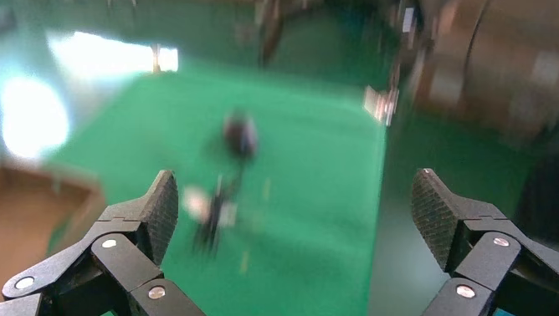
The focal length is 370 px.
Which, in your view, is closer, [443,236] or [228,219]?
[443,236]

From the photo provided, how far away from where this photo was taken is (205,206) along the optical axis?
570 mm

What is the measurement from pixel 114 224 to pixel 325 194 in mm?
509

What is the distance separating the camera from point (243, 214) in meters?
0.56

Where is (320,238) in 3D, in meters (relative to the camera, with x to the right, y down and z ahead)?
(0.062, 0.121, 0.545)

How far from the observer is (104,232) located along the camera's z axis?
110 mm

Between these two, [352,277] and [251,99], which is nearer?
[352,277]

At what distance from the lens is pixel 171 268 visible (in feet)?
1.61

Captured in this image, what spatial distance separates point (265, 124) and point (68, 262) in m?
0.63

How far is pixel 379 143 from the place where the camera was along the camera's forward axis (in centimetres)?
70.6

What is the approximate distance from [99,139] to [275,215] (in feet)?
1.17

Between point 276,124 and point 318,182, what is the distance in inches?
6.36

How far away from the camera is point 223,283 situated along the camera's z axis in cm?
48.3

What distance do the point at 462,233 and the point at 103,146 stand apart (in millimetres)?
648

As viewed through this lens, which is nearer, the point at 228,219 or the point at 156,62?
the point at 228,219

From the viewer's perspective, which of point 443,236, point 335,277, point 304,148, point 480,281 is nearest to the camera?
point 480,281

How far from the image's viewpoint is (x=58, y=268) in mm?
95

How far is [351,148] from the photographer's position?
0.69 m

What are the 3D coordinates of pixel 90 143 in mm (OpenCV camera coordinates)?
(-341, -26, 650)

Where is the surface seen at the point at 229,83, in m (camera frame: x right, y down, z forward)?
(-0.111, -0.166, 0.808)

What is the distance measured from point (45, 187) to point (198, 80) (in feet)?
1.24

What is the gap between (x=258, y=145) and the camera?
67.6 cm

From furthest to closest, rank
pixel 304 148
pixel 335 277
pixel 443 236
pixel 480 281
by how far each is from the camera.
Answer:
pixel 304 148
pixel 335 277
pixel 443 236
pixel 480 281
